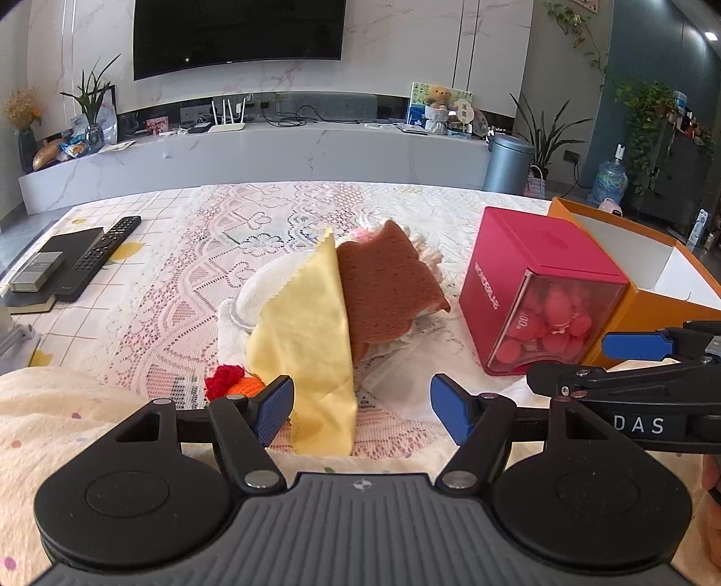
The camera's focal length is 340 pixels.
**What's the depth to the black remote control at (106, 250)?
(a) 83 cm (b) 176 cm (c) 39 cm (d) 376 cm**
(c) 39 cm

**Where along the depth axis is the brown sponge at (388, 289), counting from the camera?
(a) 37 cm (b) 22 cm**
(b) 22 cm

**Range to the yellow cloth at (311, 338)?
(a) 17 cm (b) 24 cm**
(b) 24 cm

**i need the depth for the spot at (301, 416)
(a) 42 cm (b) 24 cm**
(b) 24 cm

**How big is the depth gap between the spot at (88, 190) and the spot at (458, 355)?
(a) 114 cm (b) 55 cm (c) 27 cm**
(a) 114 cm

